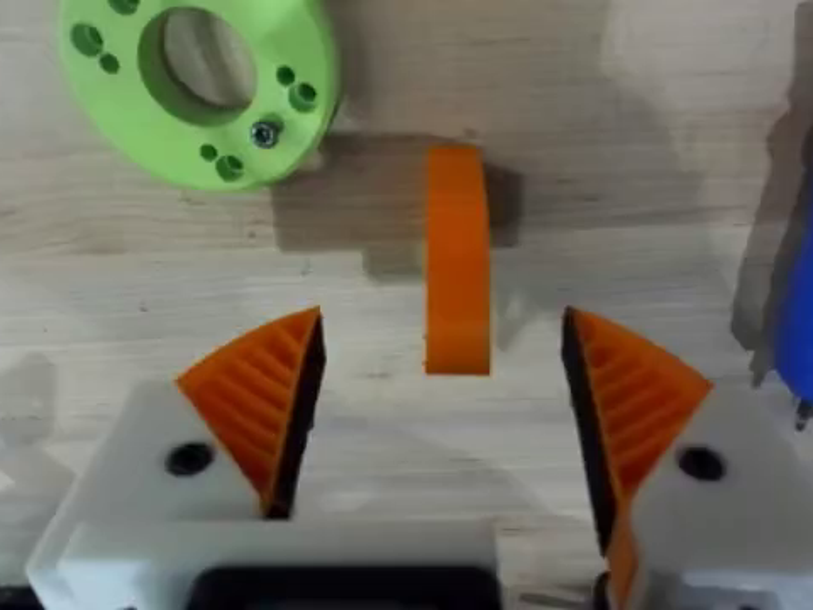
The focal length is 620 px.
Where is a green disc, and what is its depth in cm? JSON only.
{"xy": [215, 149], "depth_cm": 22.2}
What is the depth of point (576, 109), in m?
0.228
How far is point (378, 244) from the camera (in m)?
0.260
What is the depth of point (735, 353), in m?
0.291
